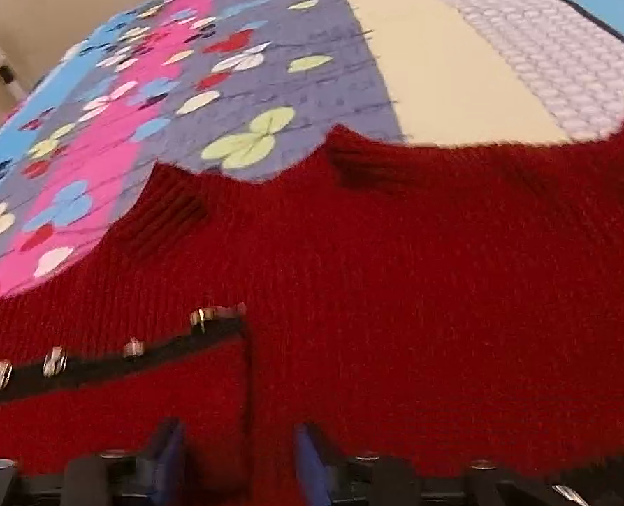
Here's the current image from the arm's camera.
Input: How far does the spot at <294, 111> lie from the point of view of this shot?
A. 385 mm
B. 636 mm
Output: A
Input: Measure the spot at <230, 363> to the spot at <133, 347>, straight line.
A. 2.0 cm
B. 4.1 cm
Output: B
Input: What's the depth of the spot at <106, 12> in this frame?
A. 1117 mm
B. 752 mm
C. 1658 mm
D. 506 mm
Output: C
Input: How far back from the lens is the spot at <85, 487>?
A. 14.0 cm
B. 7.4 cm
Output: B
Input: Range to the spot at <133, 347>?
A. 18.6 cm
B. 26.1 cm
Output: A
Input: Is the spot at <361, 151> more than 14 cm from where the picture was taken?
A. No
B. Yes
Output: B
